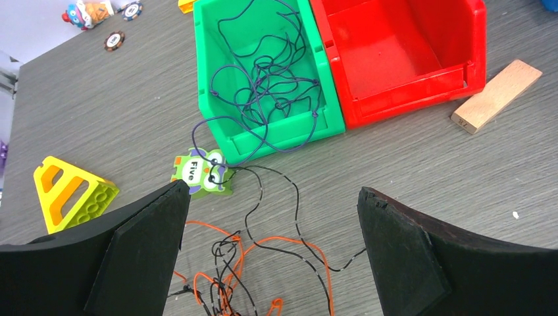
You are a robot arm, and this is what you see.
If I widen the canvas only on the side where the green toy lies relative to the gripper, do I extend the right or left edge? -> Left
To turn away from the green toy, should the wrist camera pan right or left? -> Right
Would turning the camera to the left make the red bin @ (405, 45) drift toward the edge of the frame? -> Yes
